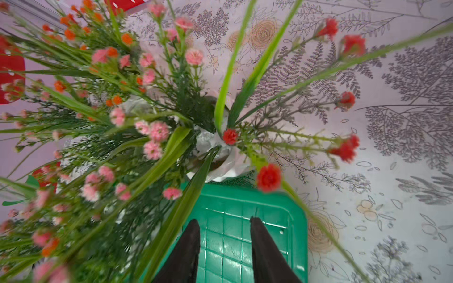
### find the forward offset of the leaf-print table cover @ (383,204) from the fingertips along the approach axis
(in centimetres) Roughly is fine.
~5 cm

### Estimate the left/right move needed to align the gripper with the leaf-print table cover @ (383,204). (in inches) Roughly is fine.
6 in right

